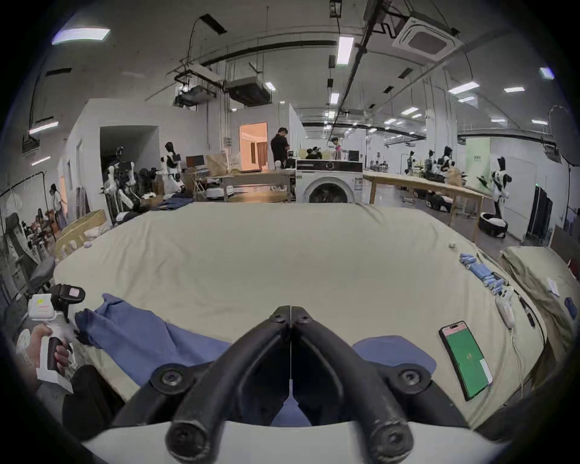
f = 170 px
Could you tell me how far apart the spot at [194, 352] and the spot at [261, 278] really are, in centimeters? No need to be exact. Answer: 23 cm
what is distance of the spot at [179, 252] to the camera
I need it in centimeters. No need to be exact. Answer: 49 cm
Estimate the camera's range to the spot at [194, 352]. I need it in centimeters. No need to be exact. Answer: 18 cm
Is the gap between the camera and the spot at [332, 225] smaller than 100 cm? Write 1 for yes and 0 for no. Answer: 1
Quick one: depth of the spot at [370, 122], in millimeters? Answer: 6213 mm
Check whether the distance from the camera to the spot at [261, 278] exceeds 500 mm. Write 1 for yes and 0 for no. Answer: 0
